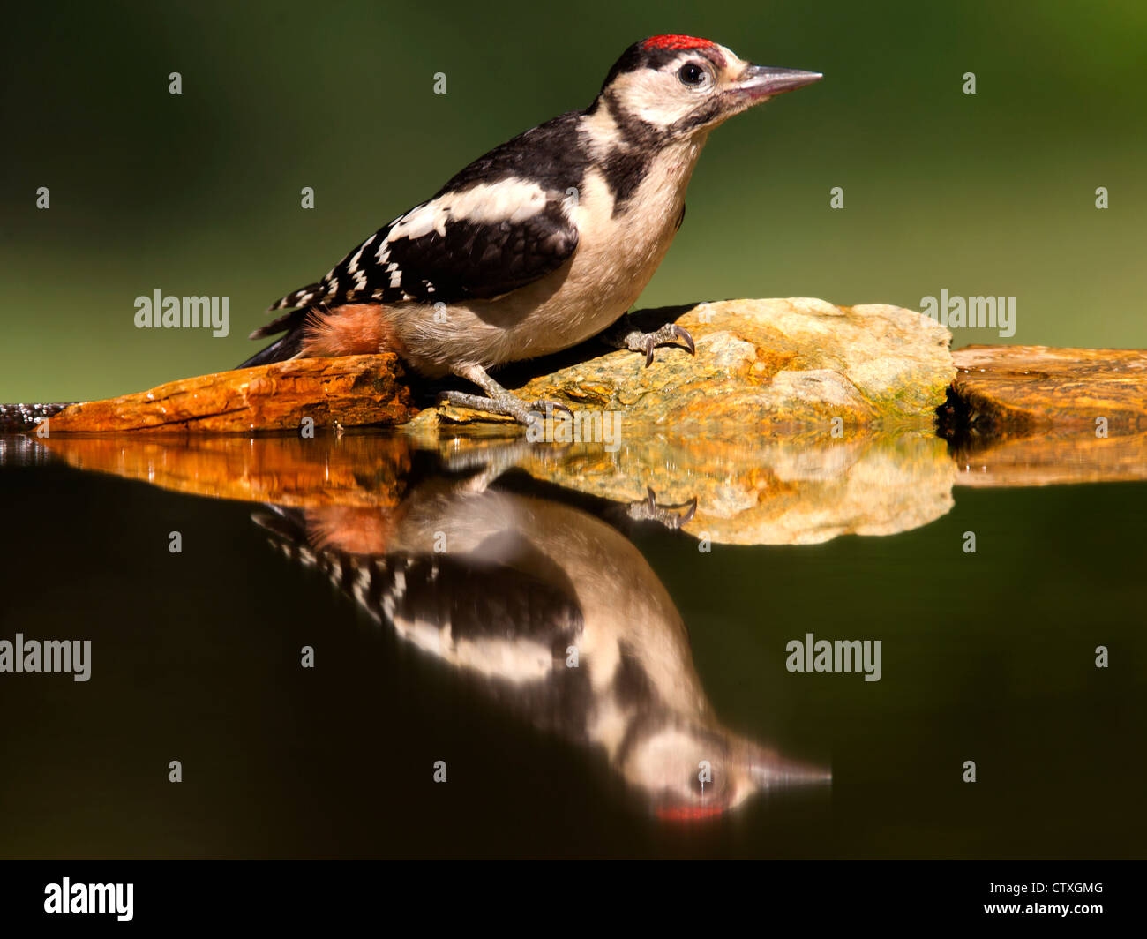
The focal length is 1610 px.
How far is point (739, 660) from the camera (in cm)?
31.1
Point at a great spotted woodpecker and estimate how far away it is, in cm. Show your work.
Position in the image: (534, 233)
Endpoints: (240, 366), (813, 72)
Size in pixels = sqrt((813 - 240)**2 + (366 - 72)**2) = 644 px
Physical size ~ 21.5 cm
Distance from the camera = focal length * physical size / size in pixels = 1610 * 21.5 / 644 = 53.8 cm
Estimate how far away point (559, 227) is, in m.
0.524
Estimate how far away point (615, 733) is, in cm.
29.5
